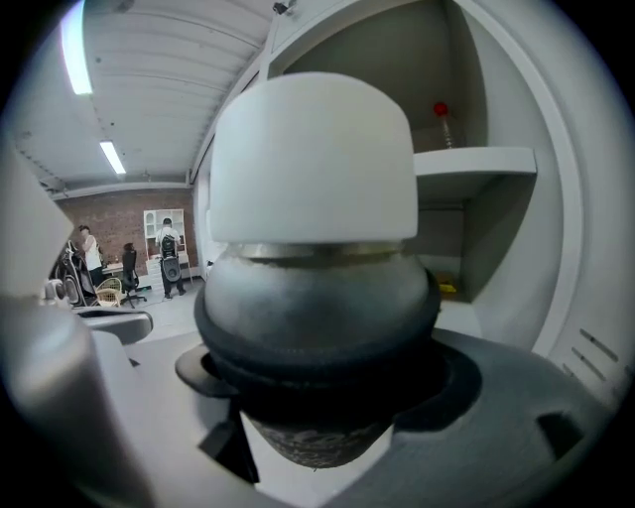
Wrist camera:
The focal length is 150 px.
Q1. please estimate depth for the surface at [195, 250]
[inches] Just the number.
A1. 126.4

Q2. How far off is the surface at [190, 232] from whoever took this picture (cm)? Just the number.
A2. 309.0

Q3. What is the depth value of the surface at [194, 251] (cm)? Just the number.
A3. 319.9

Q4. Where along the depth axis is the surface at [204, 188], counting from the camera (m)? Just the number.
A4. 2.770

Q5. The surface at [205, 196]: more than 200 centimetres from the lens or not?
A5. yes

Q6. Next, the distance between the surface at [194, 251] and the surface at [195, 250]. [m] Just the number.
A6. 0.038

